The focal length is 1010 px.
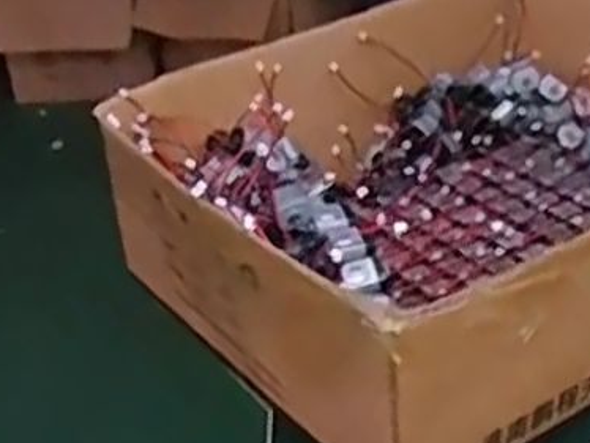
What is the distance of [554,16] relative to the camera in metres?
0.70

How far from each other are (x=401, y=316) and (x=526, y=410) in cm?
11.1

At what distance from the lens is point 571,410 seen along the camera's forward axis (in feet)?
1.63

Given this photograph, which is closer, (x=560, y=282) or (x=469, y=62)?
(x=560, y=282)

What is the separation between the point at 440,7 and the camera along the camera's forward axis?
0.73m

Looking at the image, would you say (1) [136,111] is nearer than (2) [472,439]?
No

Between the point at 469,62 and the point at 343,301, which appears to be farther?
the point at 469,62

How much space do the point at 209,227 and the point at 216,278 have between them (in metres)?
0.03

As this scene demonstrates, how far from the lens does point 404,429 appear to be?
42.6cm

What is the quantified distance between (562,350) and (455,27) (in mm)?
341

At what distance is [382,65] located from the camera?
27.94 inches

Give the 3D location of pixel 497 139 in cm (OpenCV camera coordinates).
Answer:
(14.5, -5.8, 72.9)

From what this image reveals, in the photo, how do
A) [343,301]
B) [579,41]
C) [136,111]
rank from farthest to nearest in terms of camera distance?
1. [579,41]
2. [136,111]
3. [343,301]

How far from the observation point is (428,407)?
0.43 metres

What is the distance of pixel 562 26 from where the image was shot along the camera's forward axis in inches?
27.69

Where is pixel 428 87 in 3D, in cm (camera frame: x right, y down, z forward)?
(9.4, -9.4, 72.2)

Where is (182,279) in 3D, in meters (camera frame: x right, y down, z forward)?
(-0.063, 0.033, 0.571)

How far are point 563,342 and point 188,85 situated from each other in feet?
0.99

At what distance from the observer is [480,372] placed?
1.415 feet

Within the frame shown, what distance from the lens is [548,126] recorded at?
71.2 centimetres

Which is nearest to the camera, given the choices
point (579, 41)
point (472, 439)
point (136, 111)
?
point (472, 439)

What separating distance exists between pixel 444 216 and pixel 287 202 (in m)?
0.19

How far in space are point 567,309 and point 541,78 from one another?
0.994 feet
